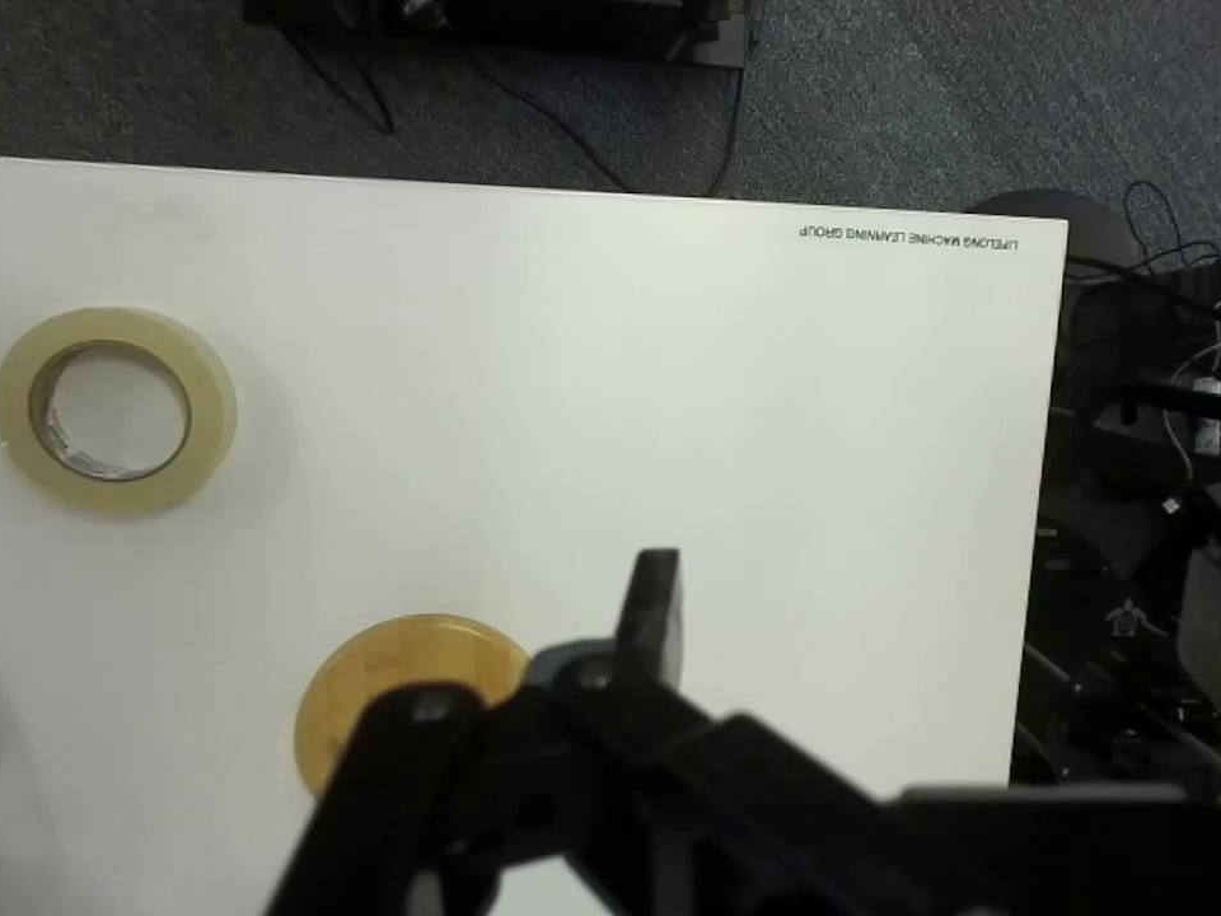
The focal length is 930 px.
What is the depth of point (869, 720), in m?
0.700
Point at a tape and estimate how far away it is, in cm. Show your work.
Pixel: (90, 485)
Edges: (114, 309), (114, 515)
Size in the image = 515 - 309 = 206 px
Physical size ~ 11.8 cm
Depth = focal length * physical size / size in the image = 930 * 11.8 / 206 = 53.3 cm
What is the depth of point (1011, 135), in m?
1.399
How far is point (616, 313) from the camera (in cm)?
59.4
